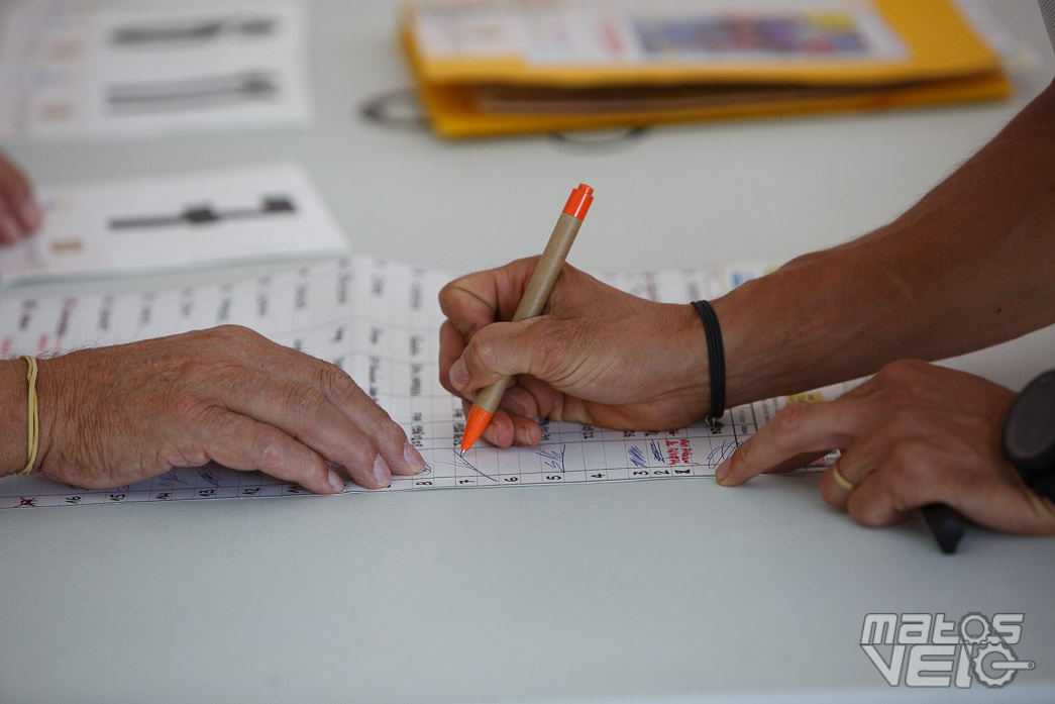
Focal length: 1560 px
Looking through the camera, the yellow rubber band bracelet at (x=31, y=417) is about 0.732 m away.
